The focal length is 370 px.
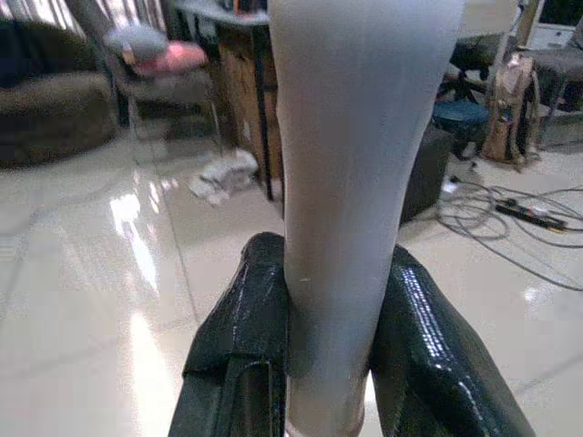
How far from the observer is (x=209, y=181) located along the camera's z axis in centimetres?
152.4

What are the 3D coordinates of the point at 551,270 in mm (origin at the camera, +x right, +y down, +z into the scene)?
(762, 148, 1084)

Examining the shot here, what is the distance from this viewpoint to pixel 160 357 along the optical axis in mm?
927

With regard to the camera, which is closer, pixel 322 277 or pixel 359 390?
pixel 322 277

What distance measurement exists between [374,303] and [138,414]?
929 millimetres

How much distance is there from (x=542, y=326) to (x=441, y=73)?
1104 millimetres

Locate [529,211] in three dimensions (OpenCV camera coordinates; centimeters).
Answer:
(82.7, -3.2, 128.6)

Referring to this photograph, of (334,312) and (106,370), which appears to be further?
(106,370)

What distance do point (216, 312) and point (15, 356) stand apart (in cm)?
115.9

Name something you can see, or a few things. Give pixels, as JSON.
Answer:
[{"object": "broom handle", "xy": [351, 164]}]

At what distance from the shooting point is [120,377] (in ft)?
2.91

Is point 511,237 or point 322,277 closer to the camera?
point 322,277

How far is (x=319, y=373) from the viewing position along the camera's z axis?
0.256ft

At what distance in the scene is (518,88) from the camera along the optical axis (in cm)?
146.0

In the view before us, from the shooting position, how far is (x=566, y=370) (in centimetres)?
85.4

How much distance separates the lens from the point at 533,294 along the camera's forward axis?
1.02 meters

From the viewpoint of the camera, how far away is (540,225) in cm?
124.7
